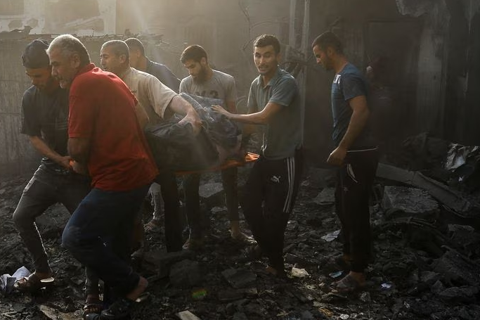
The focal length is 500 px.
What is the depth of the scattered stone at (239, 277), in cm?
471.5
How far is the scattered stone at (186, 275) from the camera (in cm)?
464.8
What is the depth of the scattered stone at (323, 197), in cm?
788.9
